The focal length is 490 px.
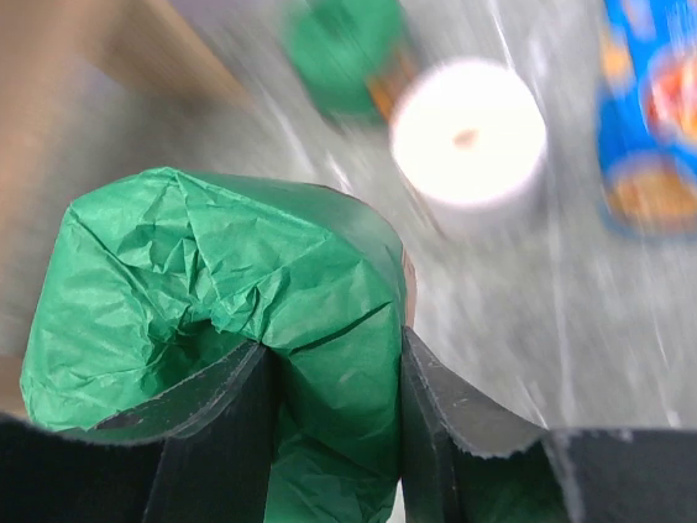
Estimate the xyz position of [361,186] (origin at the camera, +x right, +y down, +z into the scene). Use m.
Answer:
(0.014, -0.081, 0.526)

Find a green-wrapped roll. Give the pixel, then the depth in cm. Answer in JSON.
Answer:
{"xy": [213, 286], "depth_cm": 11.6}

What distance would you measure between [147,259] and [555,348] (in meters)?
0.392

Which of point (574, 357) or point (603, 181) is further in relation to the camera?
point (603, 181)

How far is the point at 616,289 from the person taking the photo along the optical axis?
0.421m

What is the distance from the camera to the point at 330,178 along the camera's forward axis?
1.772 feet

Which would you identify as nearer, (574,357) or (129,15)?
(574,357)

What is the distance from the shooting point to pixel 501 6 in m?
0.535

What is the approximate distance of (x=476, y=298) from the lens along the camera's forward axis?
0.457 meters

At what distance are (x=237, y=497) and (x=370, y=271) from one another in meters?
0.058

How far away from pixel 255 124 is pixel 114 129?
217 millimetres

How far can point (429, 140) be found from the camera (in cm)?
40.3

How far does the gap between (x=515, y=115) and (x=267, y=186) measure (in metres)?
0.314

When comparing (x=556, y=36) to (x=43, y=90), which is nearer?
(x=43, y=90)

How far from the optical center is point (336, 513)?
124 millimetres

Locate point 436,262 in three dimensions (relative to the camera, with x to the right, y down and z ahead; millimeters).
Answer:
(87, 1, 478)

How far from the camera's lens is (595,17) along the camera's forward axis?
498 millimetres

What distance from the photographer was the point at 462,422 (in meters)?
0.076
